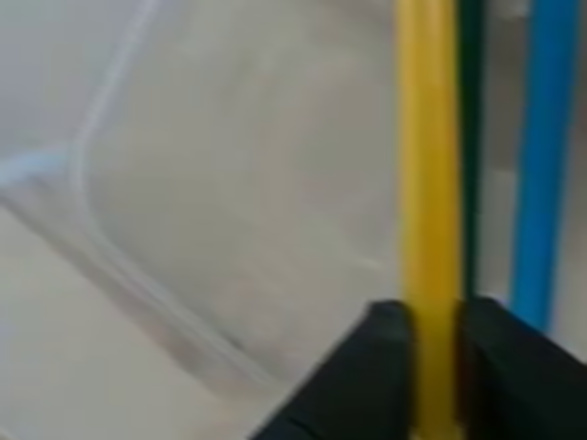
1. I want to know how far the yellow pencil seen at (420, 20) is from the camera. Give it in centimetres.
10.4
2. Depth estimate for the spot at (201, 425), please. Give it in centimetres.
21.4
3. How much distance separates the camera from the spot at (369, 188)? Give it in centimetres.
17.6
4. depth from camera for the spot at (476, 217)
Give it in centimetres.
16.4
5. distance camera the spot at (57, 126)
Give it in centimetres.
20.6
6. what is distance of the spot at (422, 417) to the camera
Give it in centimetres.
10.2
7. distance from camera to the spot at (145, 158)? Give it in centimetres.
19.8
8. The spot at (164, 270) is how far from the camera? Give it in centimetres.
20.5
